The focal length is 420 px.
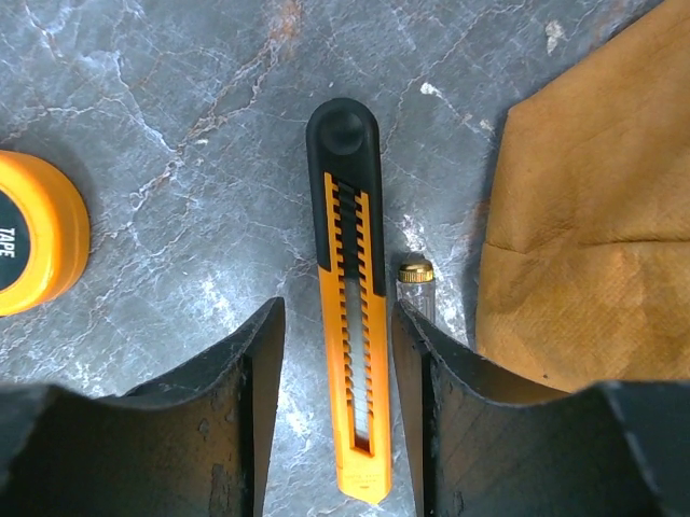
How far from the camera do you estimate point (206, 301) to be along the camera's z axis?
168 millimetres

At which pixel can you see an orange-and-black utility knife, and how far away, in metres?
(354, 312), 0.155 metres

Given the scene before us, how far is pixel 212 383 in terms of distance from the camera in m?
0.078

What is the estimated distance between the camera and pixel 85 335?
170 mm

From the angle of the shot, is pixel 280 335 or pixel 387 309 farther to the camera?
pixel 387 309

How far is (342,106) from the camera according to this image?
13.9cm

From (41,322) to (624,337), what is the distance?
208 millimetres

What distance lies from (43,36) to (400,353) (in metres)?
0.165

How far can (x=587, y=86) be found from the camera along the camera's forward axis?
0.141 meters

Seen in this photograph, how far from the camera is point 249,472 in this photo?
0.085 metres

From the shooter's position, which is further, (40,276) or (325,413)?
(325,413)

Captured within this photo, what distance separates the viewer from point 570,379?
0.137 meters

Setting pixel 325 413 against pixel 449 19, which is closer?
pixel 449 19

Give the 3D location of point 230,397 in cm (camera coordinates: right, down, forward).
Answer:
(-2.0, 2.4, 7.4)

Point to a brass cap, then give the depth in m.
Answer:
(415,277), 0.154 m

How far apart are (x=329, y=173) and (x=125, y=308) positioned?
3.91 inches

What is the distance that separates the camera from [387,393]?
0.164 metres

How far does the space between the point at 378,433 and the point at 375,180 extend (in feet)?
0.320

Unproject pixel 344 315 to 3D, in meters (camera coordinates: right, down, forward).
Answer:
(0.000, 0.020, 0.155)
